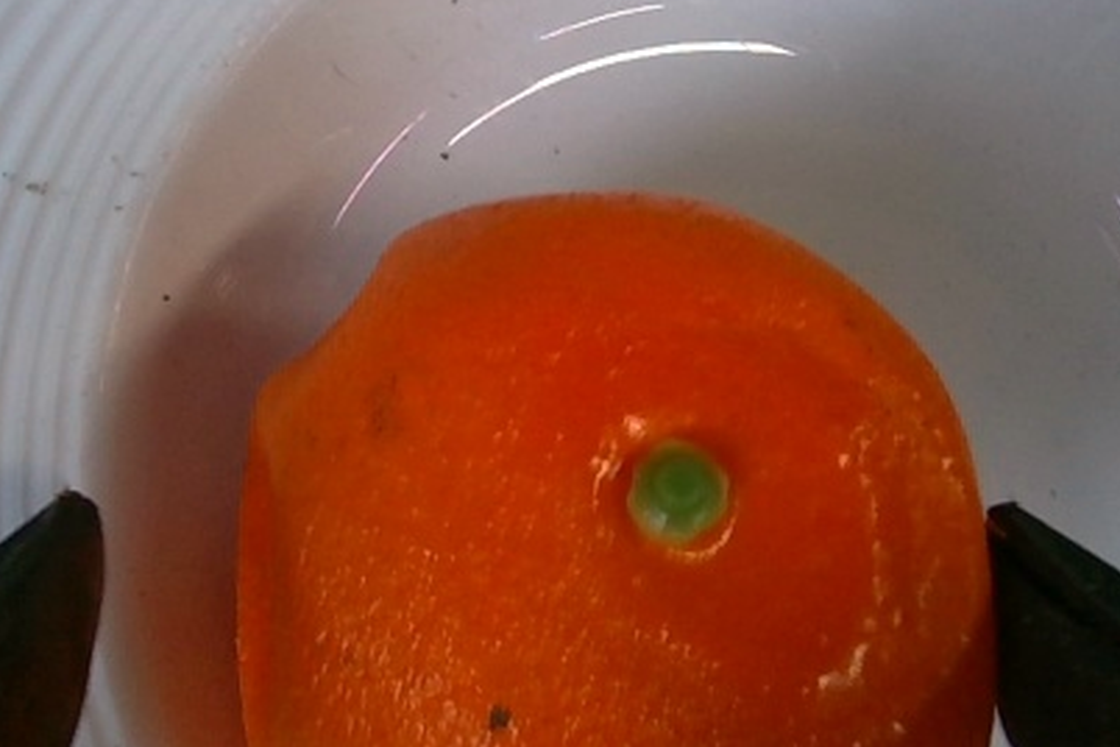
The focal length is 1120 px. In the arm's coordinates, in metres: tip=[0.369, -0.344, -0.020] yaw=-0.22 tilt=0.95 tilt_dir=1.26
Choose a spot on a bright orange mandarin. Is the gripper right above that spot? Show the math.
Bright orange mandarin: pixel (622, 675)
Where the gripper would land: (522, 534)
Gap right in the image ≈ 0.004 m
Gap up in the image ≈ -0.013 m
Image right, in the arm's axes = (cos(yaw), sin(yaw)) = (cos(-0.22), sin(-0.22)) = (0.976, -0.218)
Image up, in the arm's axes = (-sin(yaw), cos(yaw)) = (0.218, 0.976)
Move = gap right × image right + gap up × image up = 0.004 × (0.976, -0.218) + (-0.013) × (0.218, 0.976) = (0.001, -0.014) m
New position = tip + move = (0.369, -0.344) + (0.001, -0.014) = (0.370, -0.358) m
Distance to move = √(0.001² + (-0.014)²) = 0.014 m
Lined up (within 0.02 m)? 0.014 < 0.02, so yes
